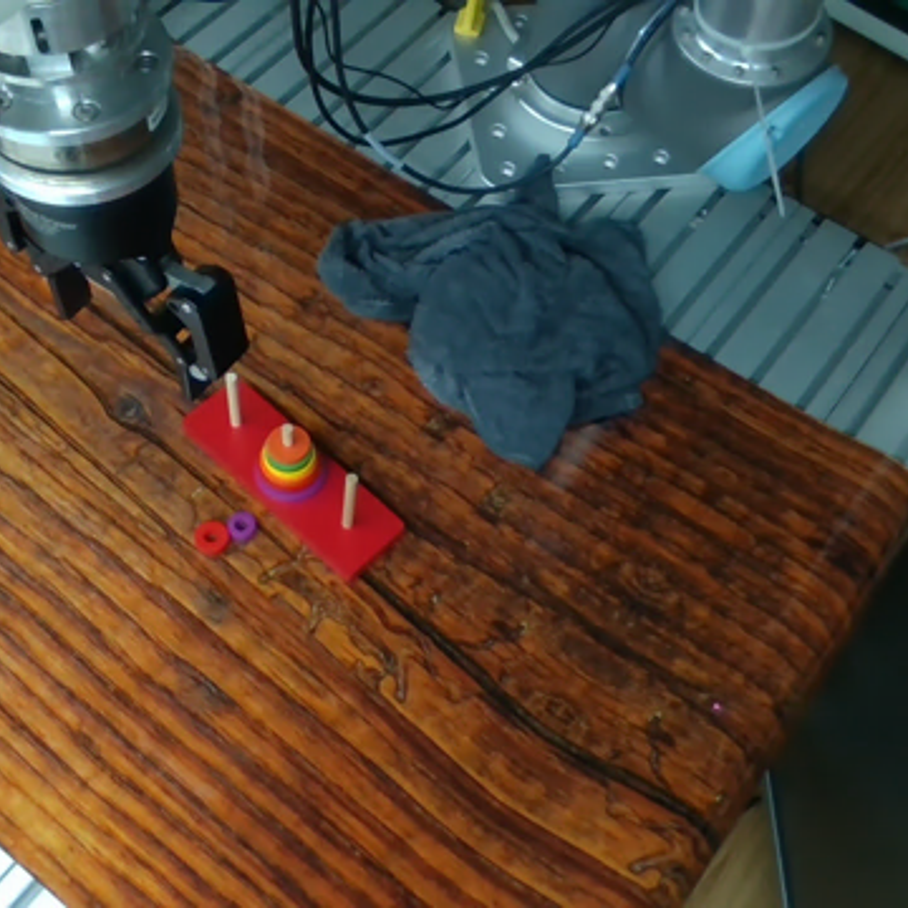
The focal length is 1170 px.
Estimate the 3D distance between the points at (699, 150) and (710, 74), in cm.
7.2
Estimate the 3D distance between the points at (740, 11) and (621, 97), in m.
0.152
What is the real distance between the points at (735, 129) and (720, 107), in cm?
2.2
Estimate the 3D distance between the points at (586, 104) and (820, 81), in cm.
20.3
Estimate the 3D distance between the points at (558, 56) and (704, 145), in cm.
15.3
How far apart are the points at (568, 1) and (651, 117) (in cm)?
11.2
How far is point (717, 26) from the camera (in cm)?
81.0
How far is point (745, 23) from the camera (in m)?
0.793
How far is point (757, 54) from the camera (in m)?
0.811
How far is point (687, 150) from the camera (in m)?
0.909
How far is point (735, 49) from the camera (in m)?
0.815
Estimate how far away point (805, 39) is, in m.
0.804
